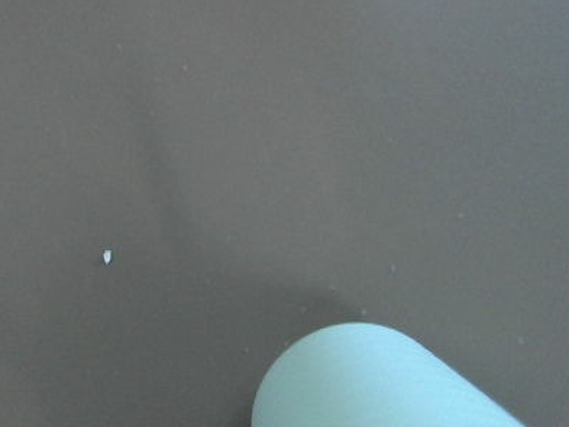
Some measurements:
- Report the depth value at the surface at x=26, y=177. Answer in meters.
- That's 0.208 m.
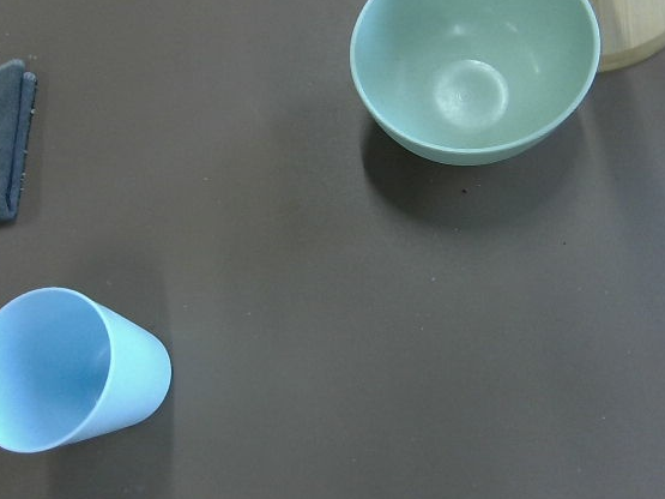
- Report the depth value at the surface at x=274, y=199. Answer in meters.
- That's 0.360 m.
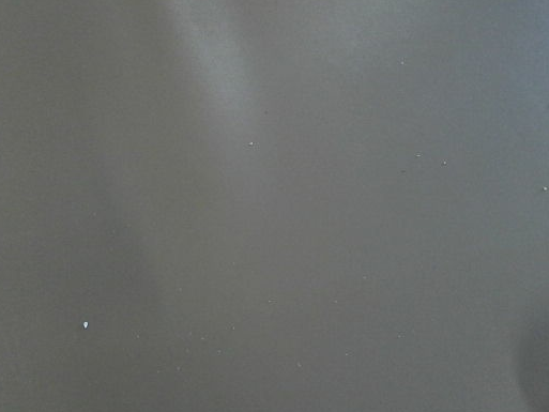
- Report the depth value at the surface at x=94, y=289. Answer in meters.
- That's 0.301 m.
